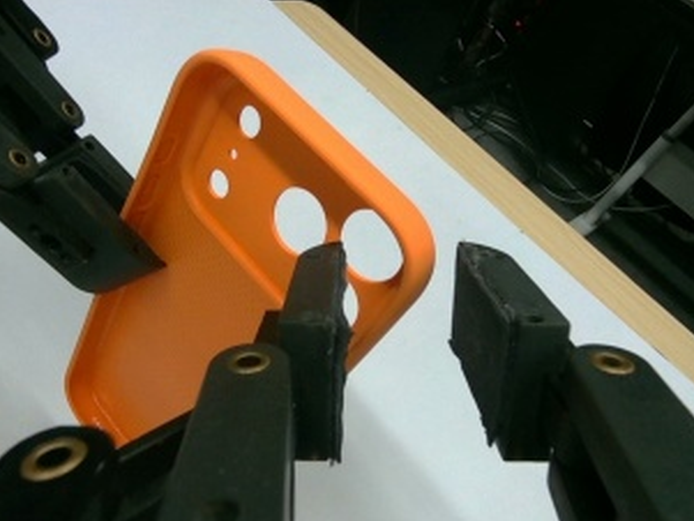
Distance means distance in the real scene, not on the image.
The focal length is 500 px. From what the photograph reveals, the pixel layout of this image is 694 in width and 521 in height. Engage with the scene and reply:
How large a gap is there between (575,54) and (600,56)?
9.2 centimetres

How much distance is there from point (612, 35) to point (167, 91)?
1.686 m

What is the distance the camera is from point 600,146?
1.753m

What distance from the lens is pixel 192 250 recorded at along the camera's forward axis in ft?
0.460

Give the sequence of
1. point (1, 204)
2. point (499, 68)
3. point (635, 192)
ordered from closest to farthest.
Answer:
point (1, 204) → point (635, 192) → point (499, 68)

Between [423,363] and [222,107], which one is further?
[423,363]

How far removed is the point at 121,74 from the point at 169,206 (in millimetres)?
284

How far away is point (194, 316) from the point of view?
14.7 cm

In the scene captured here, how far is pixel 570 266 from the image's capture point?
439 millimetres

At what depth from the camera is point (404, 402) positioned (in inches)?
10.81

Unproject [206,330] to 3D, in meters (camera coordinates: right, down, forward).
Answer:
(-0.041, 0.020, 0.146)

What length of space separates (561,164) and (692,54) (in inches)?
21.30

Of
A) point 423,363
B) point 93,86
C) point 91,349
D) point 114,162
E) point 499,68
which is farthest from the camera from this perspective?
point 499,68

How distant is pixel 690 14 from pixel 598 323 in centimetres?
80.0

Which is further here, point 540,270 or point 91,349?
point 540,270

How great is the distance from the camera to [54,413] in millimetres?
215

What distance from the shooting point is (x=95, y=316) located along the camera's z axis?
0.165 meters

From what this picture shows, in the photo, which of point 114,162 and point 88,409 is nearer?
point 114,162

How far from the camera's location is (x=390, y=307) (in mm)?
108

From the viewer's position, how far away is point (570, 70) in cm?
173.5

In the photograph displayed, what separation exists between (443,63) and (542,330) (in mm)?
1731

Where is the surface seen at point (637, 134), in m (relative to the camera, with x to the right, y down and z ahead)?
(0.955, -0.413, 1.611)

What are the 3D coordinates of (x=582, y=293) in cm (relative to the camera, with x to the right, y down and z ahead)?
(18.4, 2.6, 38.8)
